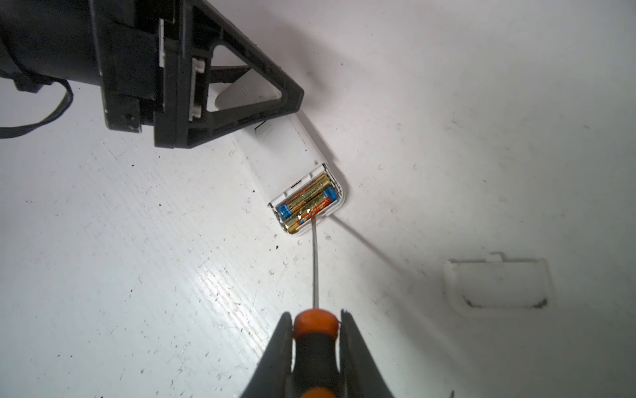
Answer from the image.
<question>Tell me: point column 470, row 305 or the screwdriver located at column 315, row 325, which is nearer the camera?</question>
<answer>the screwdriver located at column 315, row 325</answer>
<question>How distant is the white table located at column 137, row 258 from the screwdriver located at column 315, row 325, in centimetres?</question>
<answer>18.4 centimetres</answer>
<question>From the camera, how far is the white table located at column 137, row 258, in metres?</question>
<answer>0.190 metres</answer>
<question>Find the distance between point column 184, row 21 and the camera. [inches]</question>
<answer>3.6 inches</answer>
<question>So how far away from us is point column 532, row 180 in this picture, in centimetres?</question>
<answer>14.5 centimetres</answer>
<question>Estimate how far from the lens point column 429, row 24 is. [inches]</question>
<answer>7.3 inches</answer>
